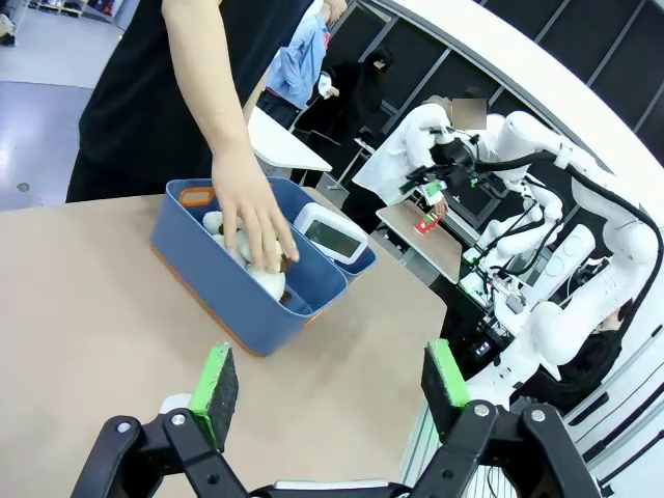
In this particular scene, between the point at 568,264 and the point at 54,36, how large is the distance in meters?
5.96

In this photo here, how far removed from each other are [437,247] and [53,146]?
7.832 feet

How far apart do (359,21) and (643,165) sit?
12.882ft

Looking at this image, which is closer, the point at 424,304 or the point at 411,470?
the point at 411,470

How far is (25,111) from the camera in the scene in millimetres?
1766

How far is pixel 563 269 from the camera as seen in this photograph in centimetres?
329.8

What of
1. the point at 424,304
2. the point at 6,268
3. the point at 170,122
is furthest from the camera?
the point at 424,304

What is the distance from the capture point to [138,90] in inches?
20.86

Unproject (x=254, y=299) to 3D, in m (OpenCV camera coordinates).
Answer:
(-0.093, 0.054, 0.447)

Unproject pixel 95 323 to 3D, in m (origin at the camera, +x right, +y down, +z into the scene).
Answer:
(-0.261, 0.076, 0.356)

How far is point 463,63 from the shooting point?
3882mm

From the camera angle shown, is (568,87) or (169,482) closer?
(169,482)

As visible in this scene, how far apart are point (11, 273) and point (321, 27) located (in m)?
2.31

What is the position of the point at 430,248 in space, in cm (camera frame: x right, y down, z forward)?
(53.9, -3.4, 201.5)

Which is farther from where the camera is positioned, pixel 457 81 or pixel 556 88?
pixel 457 81

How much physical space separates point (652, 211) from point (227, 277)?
4809mm

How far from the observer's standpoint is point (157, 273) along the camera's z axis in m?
0.48

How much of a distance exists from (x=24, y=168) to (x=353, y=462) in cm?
207.8

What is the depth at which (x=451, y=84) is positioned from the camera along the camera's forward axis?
157.25 inches

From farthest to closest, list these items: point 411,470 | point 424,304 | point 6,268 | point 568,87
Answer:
point 568,87 > point 424,304 > point 411,470 > point 6,268

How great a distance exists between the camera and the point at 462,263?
7.255 ft

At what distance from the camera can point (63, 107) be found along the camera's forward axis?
2.10 metres

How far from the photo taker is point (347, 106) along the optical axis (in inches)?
118.13
